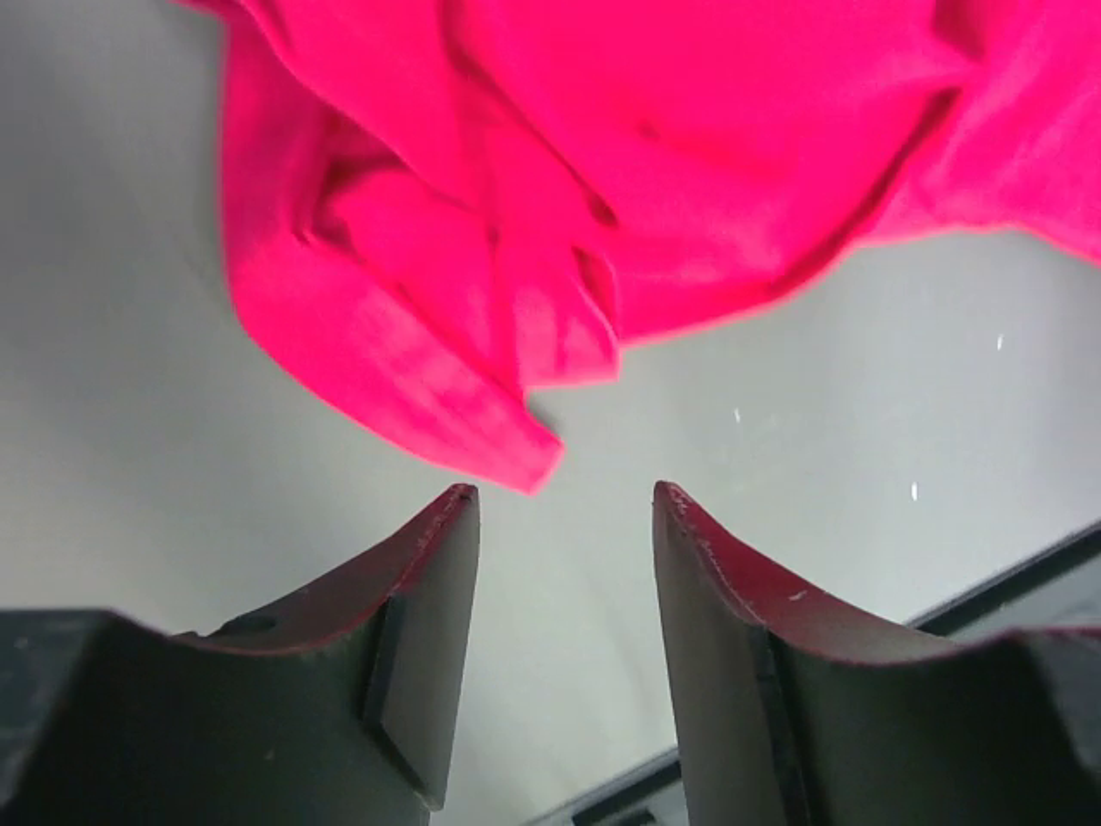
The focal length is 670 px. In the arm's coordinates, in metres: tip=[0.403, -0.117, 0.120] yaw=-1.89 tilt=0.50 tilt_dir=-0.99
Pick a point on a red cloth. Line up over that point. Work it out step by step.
Red cloth: at (484, 197)
Going straight down, the gripper lands at: (475, 344)
Offset right in the image ≈ 0.006 m
Offset up in the image ≈ 0.049 m
Image right, in the arm's axes = (cos(yaw), sin(yaw)) = (cos(-1.89), sin(-1.89)) = (-0.314, -0.949)
Image up, in the arm's axes = (-sin(yaw), cos(yaw)) = (0.949, -0.314)
Move = offset right × image right + offset up × image up = 0.006 × (-0.314, -0.949) + 0.049 × (0.949, -0.314) = (0.045, -0.021) m
New position = tip + move = (0.403, -0.117) + (0.045, -0.021) = (0.448, -0.138) m
Distance to move = √(0.045² + (-0.021)²) = 0.050 m
Lined up before moving (within 0.02 m)? 0.050 ≥ 0.02, so no
